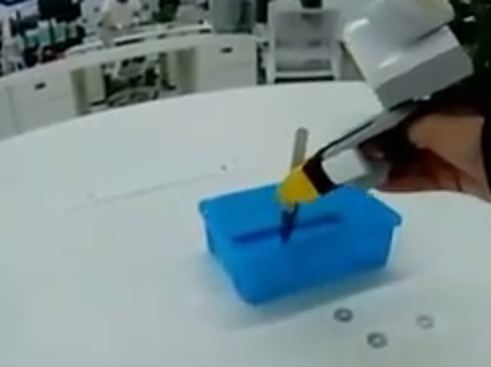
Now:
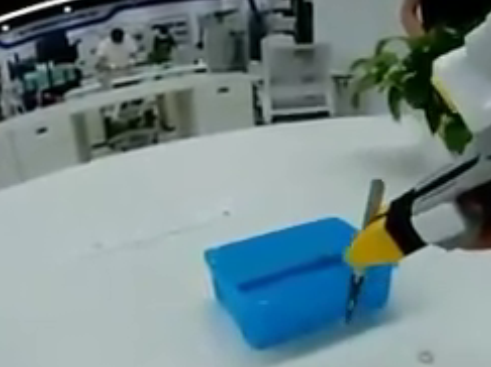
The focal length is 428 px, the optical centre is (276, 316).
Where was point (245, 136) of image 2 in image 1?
[242, 93]
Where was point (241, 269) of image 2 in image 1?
[235, 221]
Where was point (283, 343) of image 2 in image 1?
[278, 299]
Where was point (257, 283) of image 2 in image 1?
[251, 236]
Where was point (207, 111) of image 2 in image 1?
[209, 71]
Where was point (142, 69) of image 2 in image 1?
[145, 28]
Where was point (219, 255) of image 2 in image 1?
[212, 206]
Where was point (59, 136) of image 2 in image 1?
[58, 91]
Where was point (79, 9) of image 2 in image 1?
out of view
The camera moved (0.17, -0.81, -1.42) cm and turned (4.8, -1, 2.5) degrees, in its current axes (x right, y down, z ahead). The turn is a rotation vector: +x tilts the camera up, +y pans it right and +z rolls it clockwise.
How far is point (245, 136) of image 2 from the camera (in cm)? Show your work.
Same point in image 1: (242, 93)
Lens distortion: too large to triangulate
Depth by eye ≈ 104.4 cm
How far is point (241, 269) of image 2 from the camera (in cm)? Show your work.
Same point in image 1: (235, 221)
Lens distortion: small
Corrected for the turn = (235, 221) rotated by (-4.8, 1, -2.5) degrees = (240, 260)
Disparity in y = 260 − 269 = -9 px, too small to triangulate
Depth by eye ≈ 46.0 cm
